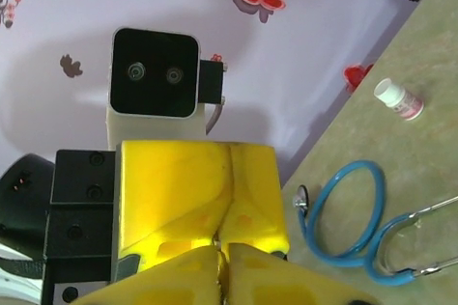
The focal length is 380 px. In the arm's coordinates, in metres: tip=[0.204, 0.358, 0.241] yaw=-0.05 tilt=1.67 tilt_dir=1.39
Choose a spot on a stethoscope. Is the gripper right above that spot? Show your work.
Stethoscope: at (373, 240)
Going straight down, the gripper lands at: (223, 262)
Error right in the image ≈ -0.039 m (measured parallel to the ground, though from here the point appears right of the landing spot)
Error up in the image ≈ 0.245 m
Image right, in the arm's axes = (cos(yaw), sin(yaw)) = (cos(-0.05), sin(-0.05)) = (0.999, -0.050)
Image up, in the arm's axes = (-sin(yaw), cos(yaw)) = (0.050, 0.999)
Move = error right * image right + error up * image up = -0.039 * (0.999, -0.050) + 0.245 * (0.050, 0.999) = (-0.027, 0.247) m
New position = tip + move = (0.204, 0.358) + (-0.027, 0.247) = (0.177, 0.605) m
Distance to move = sqrt((-0.027)^2 + 0.247^2) = 0.248 m
Lined up (within 0.02 m)? 0.248 >= 0.02, so no
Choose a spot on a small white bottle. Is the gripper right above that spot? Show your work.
Small white bottle: at (392, 95)
Going straight down, the gripper lands at: (223, 262)
Error right in the image ≈ 0.089 m
Error up in the image ≈ 0.335 m
Image right, in the arm's axes = (cos(yaw), sin(yaw)) = (cos(-0.05), sin(-0.05)) = (0.999, -0.050)
Image up, in the arm's axes = (-sin(yaw), cos(yaw)) = (0.050, 0.999)
Move = error right * image right + error up * image up = 0.089 * (0.999, -0.050) + 0.335 * (0.050, 0.999) = (0.106, 0.330) m
New position = tip + move = (0.204, 0.358) + (0.106, 0.330) = (0.310, 0.688) m
Distance to move = sqrt(0.106^2 + 0.330^2) = 0.347 m
Lined up (within 0.02 m)? 0.347 >= 0.02, so no
